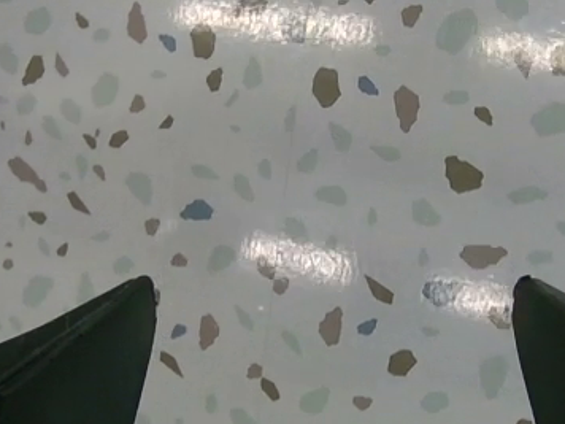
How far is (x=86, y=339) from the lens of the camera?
113 mm

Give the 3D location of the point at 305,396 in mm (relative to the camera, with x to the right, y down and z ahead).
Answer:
(13, 97, 328)

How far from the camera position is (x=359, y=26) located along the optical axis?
0.291 m

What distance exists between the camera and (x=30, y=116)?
374mm

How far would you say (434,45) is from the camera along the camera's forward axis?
0.914 feet

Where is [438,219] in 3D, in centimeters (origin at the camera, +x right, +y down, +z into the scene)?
(7.4, 0.4, 28.8)

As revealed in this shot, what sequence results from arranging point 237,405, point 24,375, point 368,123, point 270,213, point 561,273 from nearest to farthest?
point 24,375, point 561,273, point 368,123, point 270,213, point 237,405

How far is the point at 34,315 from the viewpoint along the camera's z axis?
1.290 feet

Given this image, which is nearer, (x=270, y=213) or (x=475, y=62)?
(x=475, y=62)

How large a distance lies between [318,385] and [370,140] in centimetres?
12.9

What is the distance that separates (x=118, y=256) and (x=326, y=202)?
0.426ft

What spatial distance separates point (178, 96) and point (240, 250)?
0.087 meters

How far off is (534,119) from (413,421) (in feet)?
0.516

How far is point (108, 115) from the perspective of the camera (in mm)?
353

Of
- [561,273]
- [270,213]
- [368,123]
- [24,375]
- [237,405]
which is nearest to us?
[24,375]

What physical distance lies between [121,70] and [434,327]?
213 mm

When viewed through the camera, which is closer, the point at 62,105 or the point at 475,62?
the point at 475,62

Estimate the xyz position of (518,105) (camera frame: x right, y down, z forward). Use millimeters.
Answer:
(104, -47, 268)

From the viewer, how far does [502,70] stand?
26.8 cm

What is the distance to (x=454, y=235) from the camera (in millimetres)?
286

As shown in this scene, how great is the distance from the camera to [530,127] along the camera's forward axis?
0.267 meters

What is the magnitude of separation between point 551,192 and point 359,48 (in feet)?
0.362
